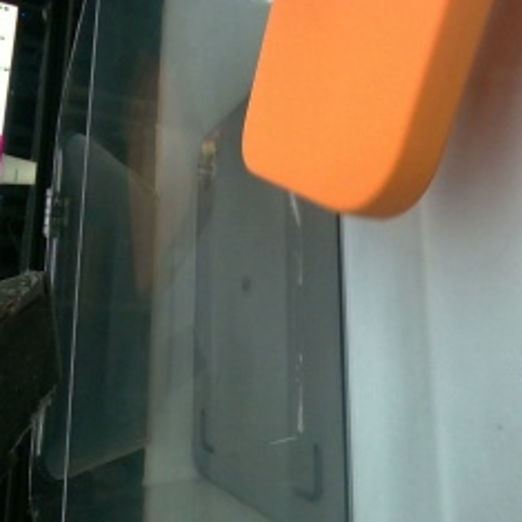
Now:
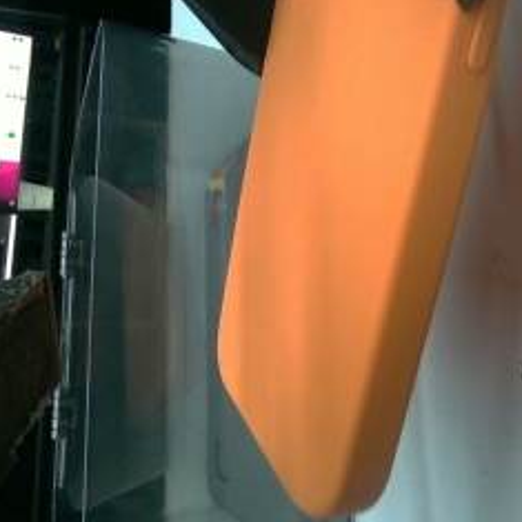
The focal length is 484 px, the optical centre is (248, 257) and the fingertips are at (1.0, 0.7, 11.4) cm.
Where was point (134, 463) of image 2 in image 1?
[114, 434]
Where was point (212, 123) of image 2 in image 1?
[207, 78]
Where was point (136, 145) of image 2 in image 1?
[127, 108]
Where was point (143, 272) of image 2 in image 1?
[130, 238]
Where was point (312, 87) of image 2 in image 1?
out of view
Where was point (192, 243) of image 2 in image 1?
[181, 214]
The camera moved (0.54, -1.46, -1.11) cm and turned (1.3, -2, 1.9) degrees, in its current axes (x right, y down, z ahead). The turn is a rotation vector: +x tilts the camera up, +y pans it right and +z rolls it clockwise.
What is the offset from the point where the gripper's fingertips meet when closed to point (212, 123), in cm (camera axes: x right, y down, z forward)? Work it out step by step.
In image 1: (207, 78)
Lens distortion: small
Without the rotation = (207, 78) rotated by (-1.3, 2, -1.9) degrees = (219, 92)
Disparity in y = 92 - 123 = -31 px
Pixels from centre = 92 - 257 = -165 px
Depth = (focal length * move down - pixels from centre * move ahead) / disparity = (484 * (-1.46) - (-165) * (-1.11)) / (-31) = (-706.64 - 183.15) / (-31) = -889.79 / (-31) = 28.7 cm
Right of the camera = (x - centre x) * depth / focal length = (212 - 248) * 28.7 / 484 = -2.1 cm
Down from the camera = (y - centre y) * depth / focal length = (123 - 257) * 28.7 / 484 = -7.9 cm
Offset = (right, down, depth) - fingertips = (-2.1, -7.9, 28.7) - (1.0, 0.7, 11.4) = (-3.1, -8.6, 17.3) cm
Would the fingertips close on that exact spot? no
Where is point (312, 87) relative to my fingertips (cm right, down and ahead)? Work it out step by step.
In image 1: out of view, so can't triangulate
Depth ≈ 9.4 cm
Right of the camera = (x - centre x) * depth / focal length = (312 - 248) * 9.4 / 484 = 1.2 cm
Down from the camera = (y - centre y) * depth / focal length = (87 - 257) * 9.4 / 484 = -3.3 cm
Offset = (right, down, depth) - fingertips = (1.2, -3.3, 9.4) - (1.0, 0.7, 11.4) = (0.2, -4.0, -2.0) cm
Would the fingertips close on that exact spot? no
